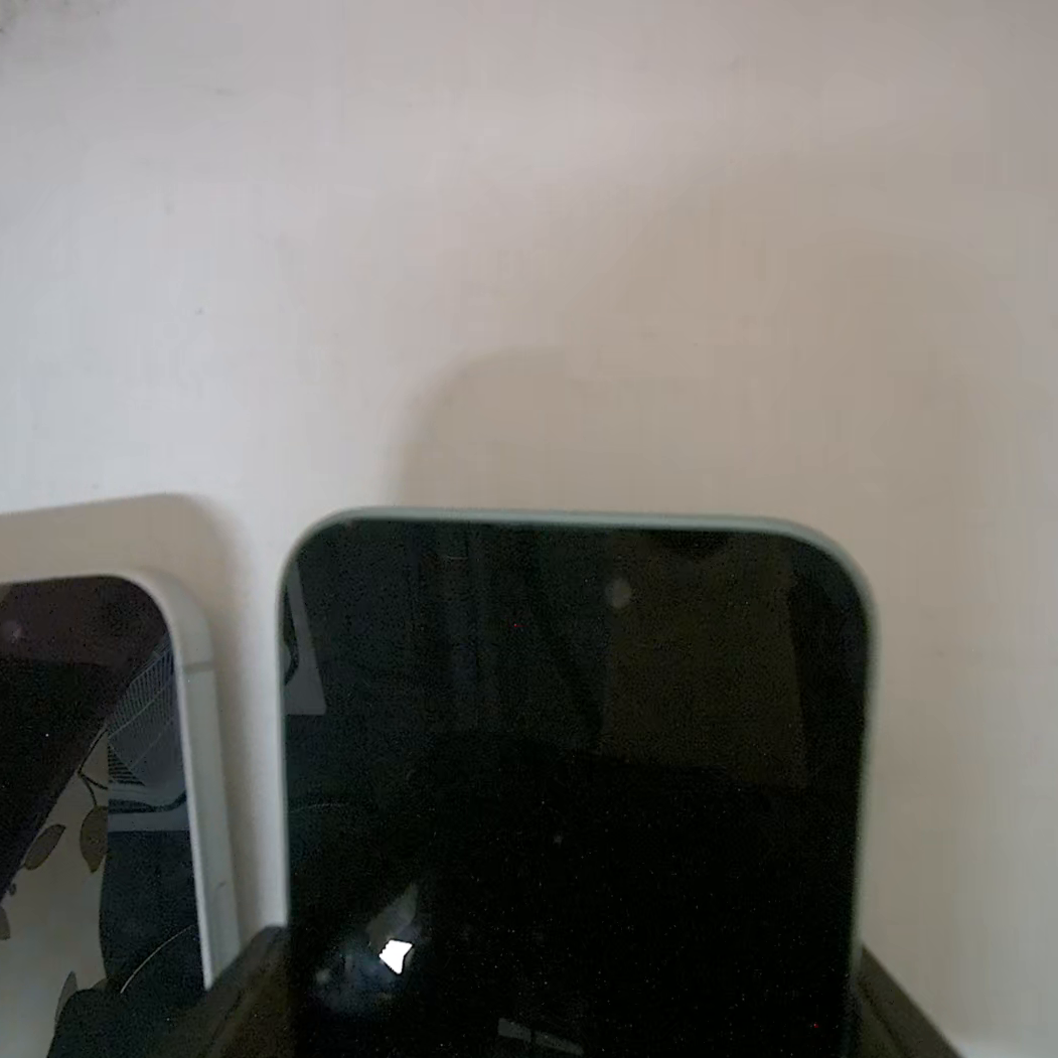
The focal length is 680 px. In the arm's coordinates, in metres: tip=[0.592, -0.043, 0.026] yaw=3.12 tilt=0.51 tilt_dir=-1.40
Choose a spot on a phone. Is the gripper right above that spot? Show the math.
Phone: pixel (5, 718)
Spot straight below the gripper: (556, 927)
Error right in the picture ≈ -0.087 m
Error up in the picture ≈ 0.030 m
Picture right, in the arm's axes = (cos(yaw), sin(yaw)) = (cos(3.12), sin(3.12)) = (-1.000, 0.022)
Picture up, in the arm's axes = (-sin(yaw), cos(yaw)) = (-0.022, -1.000)
Move = error right × picture right + error up × picture up = -0.087 × (-1.000, 0.022) + 0.030 × (-0.022, -1.000) = (0.086, -0.032) m
Goal = tip + move = (0.592, -0.043) + (0.086, -0.032) = (0.678, -0.075) m
Distance to move = √(0.086² + (-0.032)²) = 0.092 m
Lined up (within 0.02 m)? 0.092 ≥ 0.02, so no
